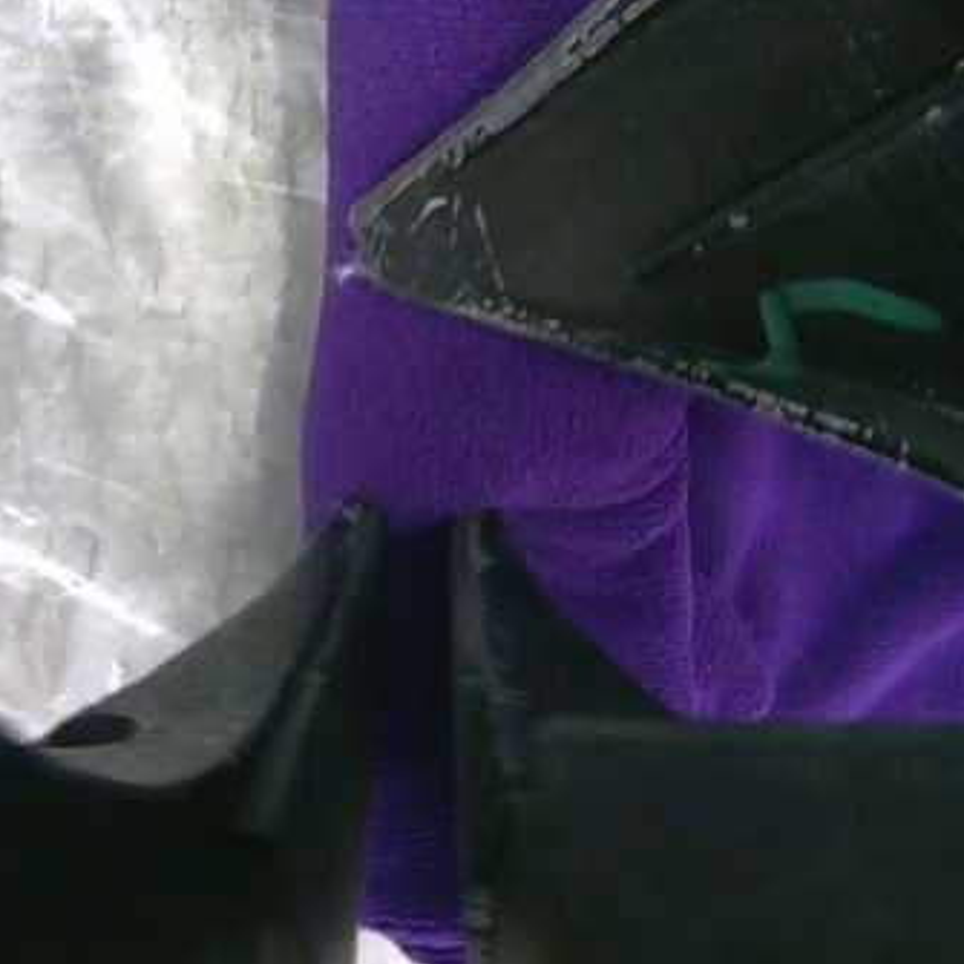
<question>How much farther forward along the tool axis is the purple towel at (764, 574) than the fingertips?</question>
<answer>Roughly 1.4cm ahead of the tips.</answer>
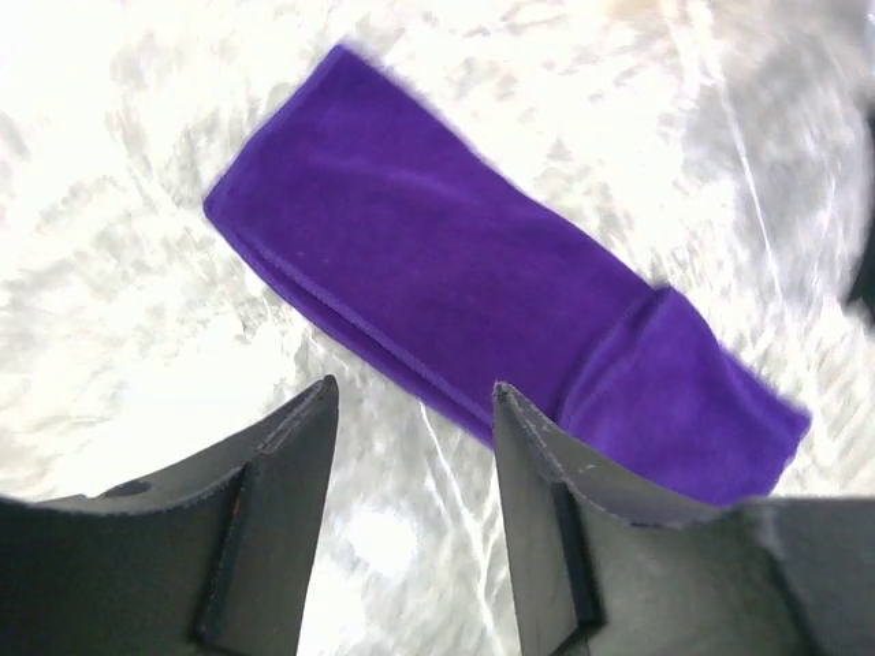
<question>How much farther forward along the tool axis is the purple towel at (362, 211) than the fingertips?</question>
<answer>Roughly 17.6cm ahead of the tips.</answer>
